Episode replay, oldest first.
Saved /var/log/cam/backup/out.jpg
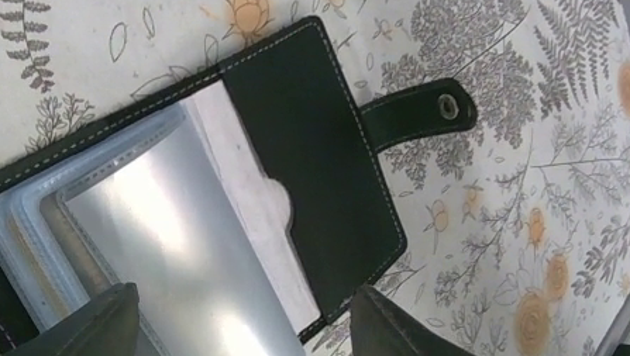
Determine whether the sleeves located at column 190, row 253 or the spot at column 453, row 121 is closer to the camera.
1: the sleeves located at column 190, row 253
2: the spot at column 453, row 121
1: the sleeves located at column 190, row 253
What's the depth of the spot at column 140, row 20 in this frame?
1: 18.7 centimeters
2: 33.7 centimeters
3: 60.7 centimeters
1: 18.7 centimeters
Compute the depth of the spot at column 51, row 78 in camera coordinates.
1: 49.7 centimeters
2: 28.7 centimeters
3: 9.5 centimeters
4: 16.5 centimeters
4: 16.5 centimeters
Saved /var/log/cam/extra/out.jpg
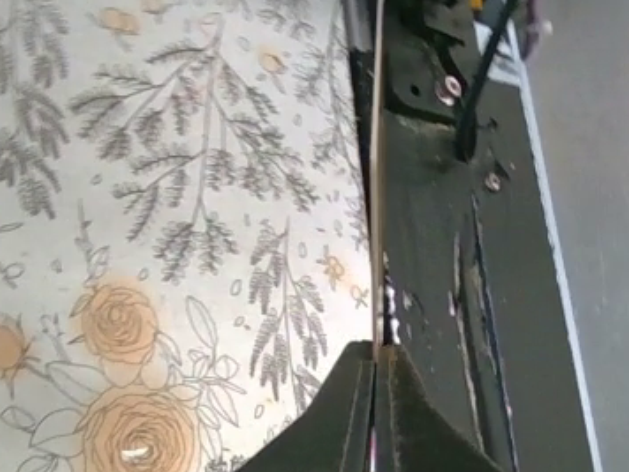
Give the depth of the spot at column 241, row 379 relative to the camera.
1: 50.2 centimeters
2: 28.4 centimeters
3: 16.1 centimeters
2: 28.4 centimeters
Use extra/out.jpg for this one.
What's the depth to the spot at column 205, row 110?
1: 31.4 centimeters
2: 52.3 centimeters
1: 31.4 centimeters
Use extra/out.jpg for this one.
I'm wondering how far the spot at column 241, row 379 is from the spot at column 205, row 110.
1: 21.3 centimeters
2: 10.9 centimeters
2: 10.9 centimeters
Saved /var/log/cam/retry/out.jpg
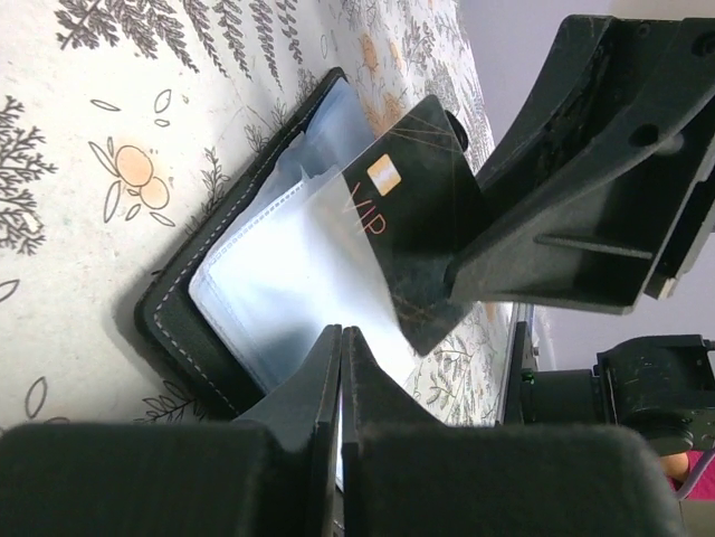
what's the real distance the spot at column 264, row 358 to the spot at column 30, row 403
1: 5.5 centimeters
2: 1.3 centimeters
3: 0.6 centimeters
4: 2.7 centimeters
1: 5.5 centimeters
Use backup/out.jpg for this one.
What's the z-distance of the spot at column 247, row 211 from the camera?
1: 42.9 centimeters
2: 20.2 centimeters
2: 20.2 centimeters
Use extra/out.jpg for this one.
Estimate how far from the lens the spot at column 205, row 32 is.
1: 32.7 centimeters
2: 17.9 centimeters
1: 32.7 centimeters
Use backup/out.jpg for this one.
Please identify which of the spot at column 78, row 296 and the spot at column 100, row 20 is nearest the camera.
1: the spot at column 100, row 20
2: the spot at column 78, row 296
2: the spot at column 78, row 296
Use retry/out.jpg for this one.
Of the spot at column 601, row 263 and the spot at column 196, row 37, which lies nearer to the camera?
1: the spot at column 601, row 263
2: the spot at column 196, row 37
2: the spot at column 196, row 37
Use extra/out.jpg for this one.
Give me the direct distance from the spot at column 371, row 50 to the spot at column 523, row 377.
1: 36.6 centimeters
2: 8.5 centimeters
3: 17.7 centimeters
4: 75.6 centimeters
3: 17.7 centimeters
